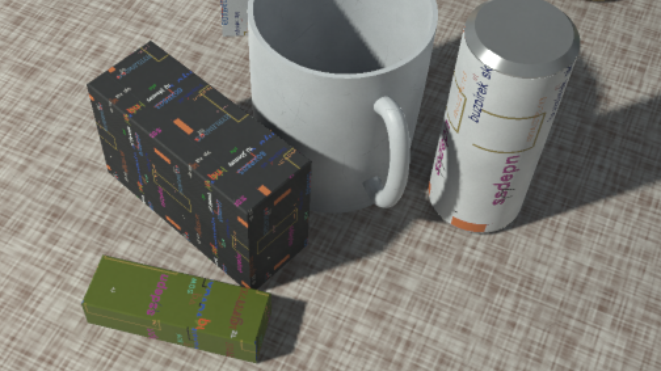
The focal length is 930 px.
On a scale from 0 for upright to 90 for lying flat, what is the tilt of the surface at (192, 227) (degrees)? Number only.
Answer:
0
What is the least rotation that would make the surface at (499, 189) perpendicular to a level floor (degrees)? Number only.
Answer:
0
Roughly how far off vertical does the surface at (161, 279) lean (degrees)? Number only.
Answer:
90
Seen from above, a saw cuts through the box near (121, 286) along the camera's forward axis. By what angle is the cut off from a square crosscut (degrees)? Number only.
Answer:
13
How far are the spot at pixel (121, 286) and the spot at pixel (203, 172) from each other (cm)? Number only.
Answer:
7.8
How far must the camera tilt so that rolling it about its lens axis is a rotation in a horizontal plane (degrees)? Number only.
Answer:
37
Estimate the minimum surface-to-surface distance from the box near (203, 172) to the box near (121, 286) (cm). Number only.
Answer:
0.7
